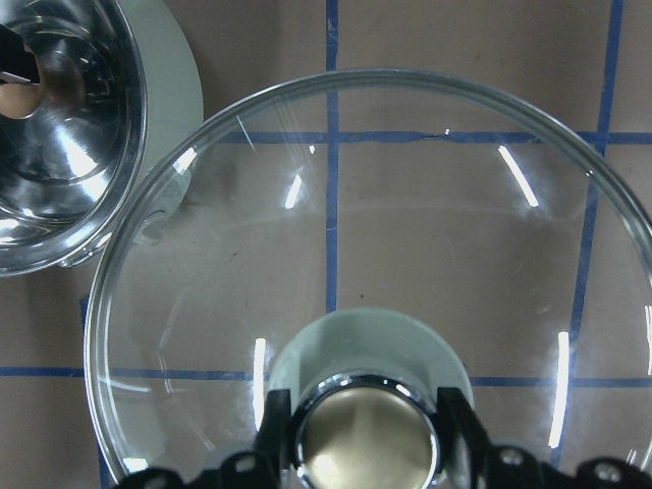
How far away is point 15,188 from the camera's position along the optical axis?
0.39 meters

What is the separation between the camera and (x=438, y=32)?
394mm

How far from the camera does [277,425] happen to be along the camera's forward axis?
12.8 cm

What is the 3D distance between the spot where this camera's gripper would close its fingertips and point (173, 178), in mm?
123

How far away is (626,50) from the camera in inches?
15.37

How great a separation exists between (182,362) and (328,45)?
0.30 metres

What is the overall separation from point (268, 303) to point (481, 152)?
0.765 ft

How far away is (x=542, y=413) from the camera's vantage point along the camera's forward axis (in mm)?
467

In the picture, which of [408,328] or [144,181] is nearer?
[408,328]

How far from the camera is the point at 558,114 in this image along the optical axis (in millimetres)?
404

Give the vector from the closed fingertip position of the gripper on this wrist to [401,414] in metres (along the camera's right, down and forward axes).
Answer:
(0.009, -0.010, -0.025)

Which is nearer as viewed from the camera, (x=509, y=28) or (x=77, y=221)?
(x=77, y=221)

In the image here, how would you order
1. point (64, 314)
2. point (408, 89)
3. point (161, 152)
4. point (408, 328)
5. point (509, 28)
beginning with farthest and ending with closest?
1. point (64, 314)
2. point (509, 28)
3. point (161, 152)
4. point (408, 89)
5. point (408, 328)

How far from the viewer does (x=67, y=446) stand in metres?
0.51

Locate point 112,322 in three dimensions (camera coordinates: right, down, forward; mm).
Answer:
(-95, 35, 203)

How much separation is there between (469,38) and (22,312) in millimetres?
496

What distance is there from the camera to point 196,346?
1.345 ft

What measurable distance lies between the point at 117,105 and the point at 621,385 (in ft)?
1.73

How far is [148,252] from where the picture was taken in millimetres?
380

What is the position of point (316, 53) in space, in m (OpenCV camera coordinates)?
(-0.014, -0.161, 0.402)

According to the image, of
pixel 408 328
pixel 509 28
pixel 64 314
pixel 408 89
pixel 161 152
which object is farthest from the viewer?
pixel 64 314

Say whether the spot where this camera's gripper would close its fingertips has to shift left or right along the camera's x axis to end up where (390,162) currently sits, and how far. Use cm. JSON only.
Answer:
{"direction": "right", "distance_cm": 4.1}

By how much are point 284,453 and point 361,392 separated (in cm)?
2.7

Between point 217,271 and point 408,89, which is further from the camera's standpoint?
point 217,271

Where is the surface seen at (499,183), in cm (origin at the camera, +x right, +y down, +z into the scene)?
(14.9, -5.1, 41.9)

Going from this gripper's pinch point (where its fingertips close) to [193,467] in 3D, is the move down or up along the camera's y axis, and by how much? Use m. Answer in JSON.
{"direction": "down", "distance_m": 0.128}

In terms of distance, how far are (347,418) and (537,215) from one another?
348mm
